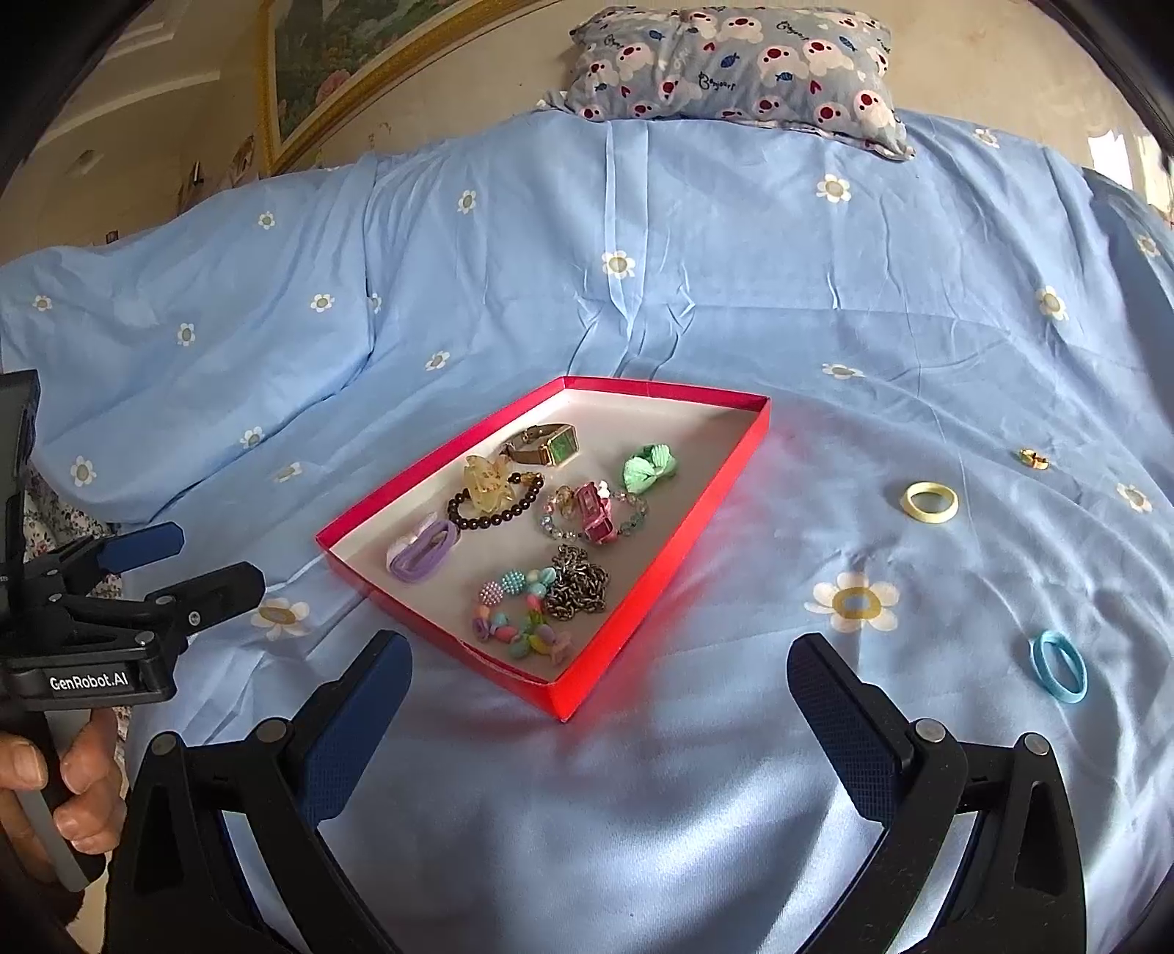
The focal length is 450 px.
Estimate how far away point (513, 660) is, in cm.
19.2
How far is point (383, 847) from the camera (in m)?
0.11
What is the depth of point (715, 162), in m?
0.48
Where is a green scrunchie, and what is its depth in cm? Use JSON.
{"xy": [654, 461], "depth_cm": 29.5}
